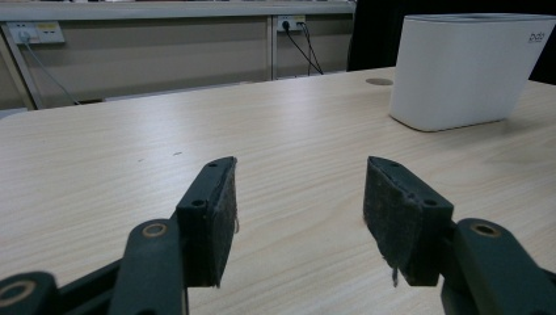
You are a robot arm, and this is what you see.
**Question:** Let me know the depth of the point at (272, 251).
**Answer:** 16.8 cm

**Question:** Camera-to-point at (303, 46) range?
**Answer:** 166.4 cm

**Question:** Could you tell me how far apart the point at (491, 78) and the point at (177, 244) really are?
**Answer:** 35.2 cm

